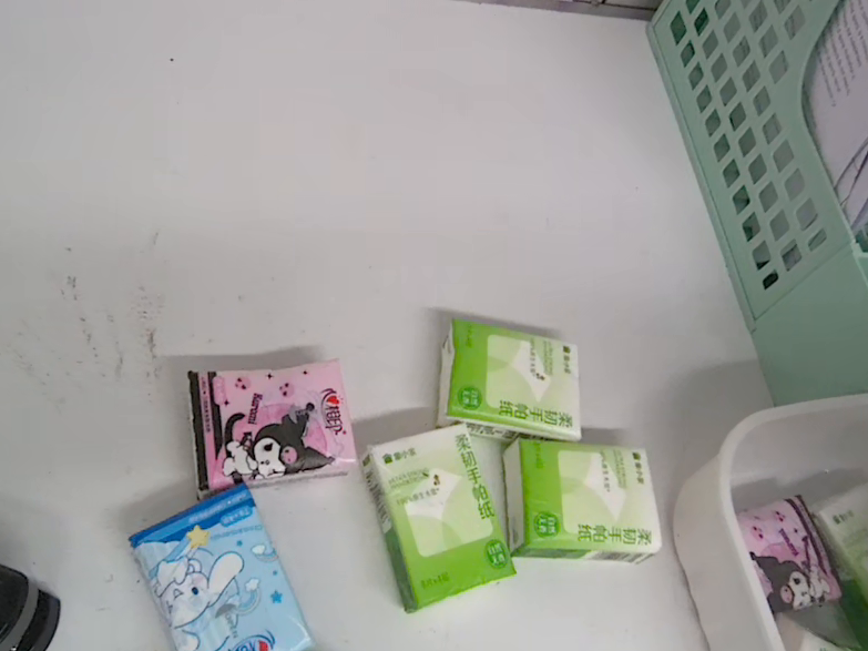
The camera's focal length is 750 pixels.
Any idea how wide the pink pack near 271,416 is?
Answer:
Approx. 4.9 cm.
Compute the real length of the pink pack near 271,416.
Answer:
Approx. 7.1 cm.
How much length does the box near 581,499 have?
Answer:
Approx. 7.7 cm.
